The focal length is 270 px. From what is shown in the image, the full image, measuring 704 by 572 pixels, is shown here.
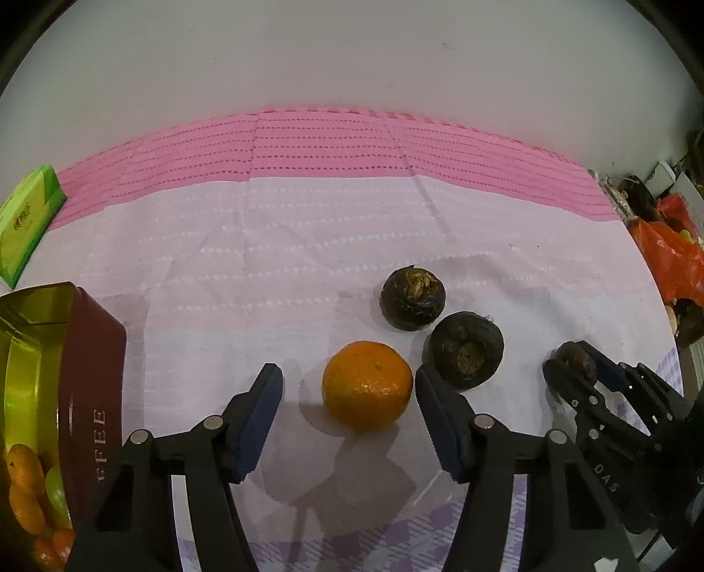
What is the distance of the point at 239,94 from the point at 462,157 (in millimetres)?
275

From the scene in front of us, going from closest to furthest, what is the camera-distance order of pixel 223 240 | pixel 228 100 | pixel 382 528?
1. pixel 382 528
2. pixel 223 240
3. pixel 228 100

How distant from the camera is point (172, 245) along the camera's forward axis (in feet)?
0.515

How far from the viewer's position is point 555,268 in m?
0.203

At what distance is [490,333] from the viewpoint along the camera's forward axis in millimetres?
123

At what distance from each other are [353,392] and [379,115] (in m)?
0.329

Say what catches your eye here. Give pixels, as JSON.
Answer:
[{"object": "green box", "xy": [27, 220]}, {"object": "orange bag", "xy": [669, 255]}, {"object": "maroon tin", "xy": [88, 352]}]

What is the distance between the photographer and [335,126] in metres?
0.257

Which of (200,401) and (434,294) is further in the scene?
(434,294)

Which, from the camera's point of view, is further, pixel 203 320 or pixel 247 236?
pixel 247 236

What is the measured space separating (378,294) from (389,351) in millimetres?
51

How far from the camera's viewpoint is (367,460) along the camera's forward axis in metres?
0.114

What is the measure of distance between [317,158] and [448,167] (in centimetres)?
13.4

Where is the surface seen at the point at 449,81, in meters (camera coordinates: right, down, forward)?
(0.130, -0.287, 0.254)

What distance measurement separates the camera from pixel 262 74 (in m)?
0.221

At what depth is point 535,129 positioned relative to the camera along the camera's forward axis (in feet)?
1.023

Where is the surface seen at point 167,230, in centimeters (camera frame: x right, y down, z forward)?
(-13.4, -5.1, 16.2)

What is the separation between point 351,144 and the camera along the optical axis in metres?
0.241
